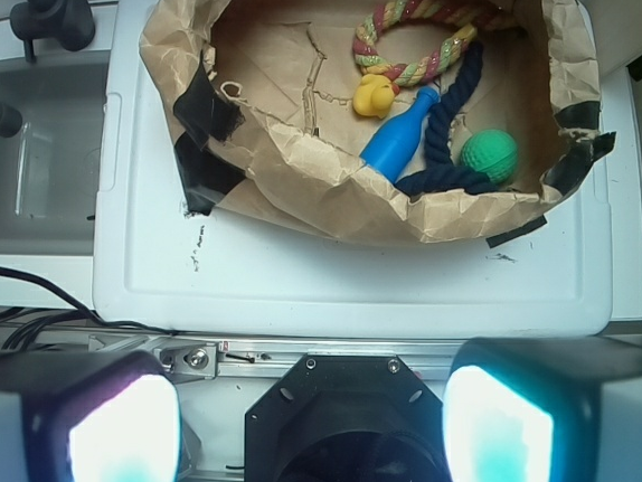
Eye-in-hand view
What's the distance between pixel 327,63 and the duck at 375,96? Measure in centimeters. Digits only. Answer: 5.6
